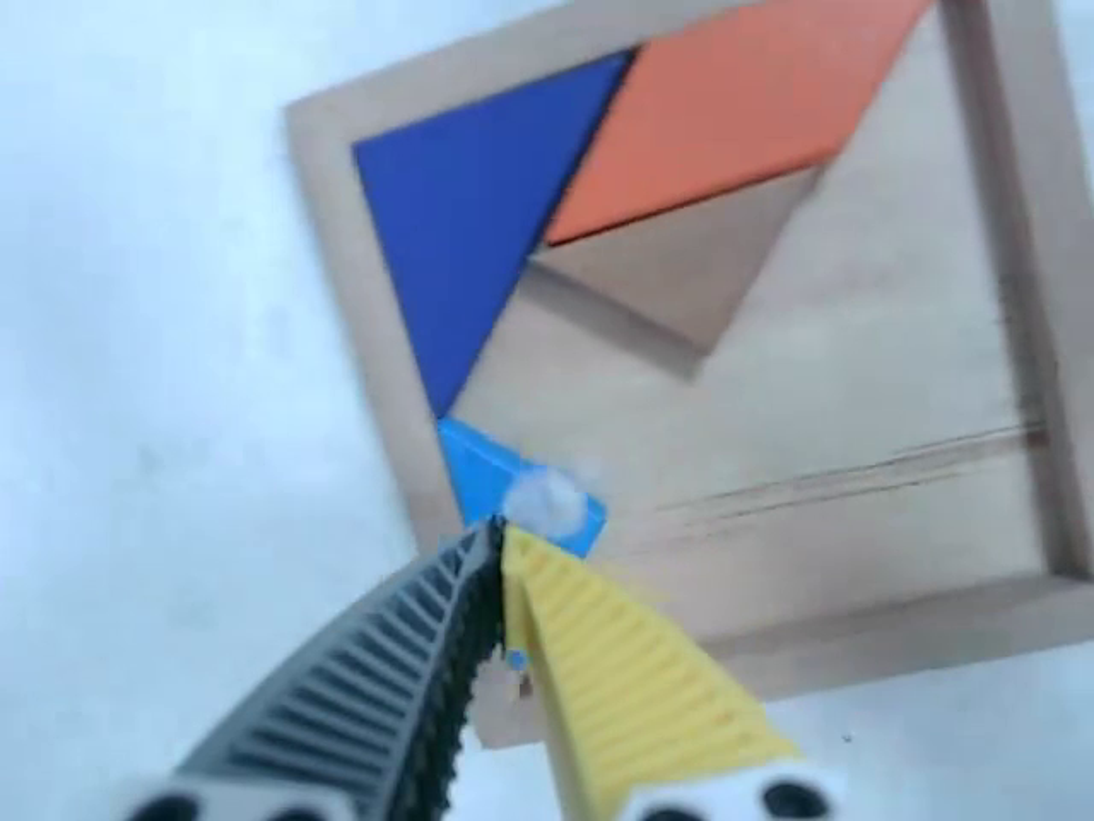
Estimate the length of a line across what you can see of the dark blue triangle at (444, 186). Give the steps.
Actual span ≈ 3.4 cm
Endpoints: (360, 142), (540, 237)
Span in the image = √((540 - 360)² + (237 - 142)²) = 204 px
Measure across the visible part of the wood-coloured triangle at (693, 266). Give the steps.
Actual span ≈ 2.3 cm
Endpoints: (675, 209), (717, 342)
Span in the image = √((717 - 675)² + (342 - 209)²) = 139 px
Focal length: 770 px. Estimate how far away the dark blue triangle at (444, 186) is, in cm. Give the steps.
Depth = focal length × actual span / span in the image = 770 × 3.4 / 204 = 12.8 cm
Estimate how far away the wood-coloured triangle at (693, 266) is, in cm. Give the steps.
Depth = focal length × actual span / span in the image = 770 × 2.3 / 139 = 12.7 cm
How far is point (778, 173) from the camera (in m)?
0.122
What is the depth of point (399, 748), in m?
0.080
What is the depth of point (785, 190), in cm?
12.3
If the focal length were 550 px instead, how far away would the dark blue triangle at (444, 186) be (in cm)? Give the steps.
Depth = focal length × actual span / span in the image = 550 × 3.4 / 204 = 9.2 cm
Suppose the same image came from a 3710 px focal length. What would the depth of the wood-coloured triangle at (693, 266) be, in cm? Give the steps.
Depth = focal length × actual span / span in the image = 3710 × 2.3 / 139 = 61.4 cm
